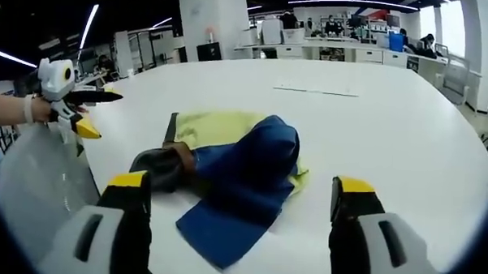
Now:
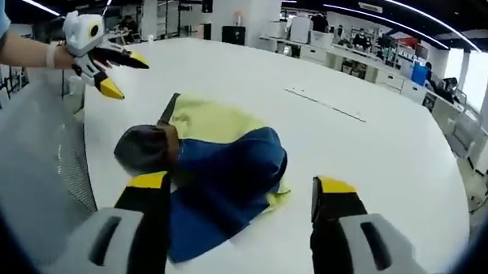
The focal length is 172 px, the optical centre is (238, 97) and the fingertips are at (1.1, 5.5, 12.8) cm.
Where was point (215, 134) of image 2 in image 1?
[224, 136]
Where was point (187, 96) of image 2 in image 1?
[185, 112]
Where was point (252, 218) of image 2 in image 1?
[283, 203]
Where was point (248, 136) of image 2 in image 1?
[255, 127]
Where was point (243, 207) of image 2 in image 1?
[270, 193]
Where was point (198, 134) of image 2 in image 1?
[207, 141]
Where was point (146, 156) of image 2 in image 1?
[162, 175]
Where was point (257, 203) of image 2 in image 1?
[283, 187]
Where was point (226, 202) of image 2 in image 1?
[253, 194]
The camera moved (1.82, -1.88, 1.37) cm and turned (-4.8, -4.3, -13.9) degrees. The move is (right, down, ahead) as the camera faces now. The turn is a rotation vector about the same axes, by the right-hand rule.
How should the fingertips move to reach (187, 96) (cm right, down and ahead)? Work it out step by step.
In image 1: (185, 112)
Lens distortion: small
With the camera's turn undone = (185, 112) rotated by (4.8, 4.3, 13.9) degrees = (198, 86)
Shift in x = 198 - 187 = 11 px
Pixels from centre = 198 - 238 = -40 px
Depth = (focal length * move right - pixels from centre * move ahead) / shift = (172 * 1.82 - (-40) * 1.37) / 11 = (313.04 - (-54.8)) / 11 = 367.84 / 11 = 33.4 cm
Right of the camera ≈ -10.3 cm
Down from the camera ≈ -0.2 cm
From the fingertips = (right, down, depth) - fingertips = (-10.3, -0.2, 33.4) - (1.1, 5.5, 12.8) = (-11.4, -5.7, 20.6) cm
Between the fingers? no
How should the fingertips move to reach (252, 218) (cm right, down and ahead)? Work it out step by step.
In image 1: (283, 203)
Lens distortion: too large to triangulate
Depth ≈ 15.4 cm
Right of the camera ≈ 1.6 cm
Down from the camera ≈ 13.4 cm
From the fingertips = (right, down, depth) - fingertips = (1.6, 13.4, 15.4) - (1.1, 5.5, 12.8) = (0.5, 7.9, 2.6) cm
Between the fingers? no
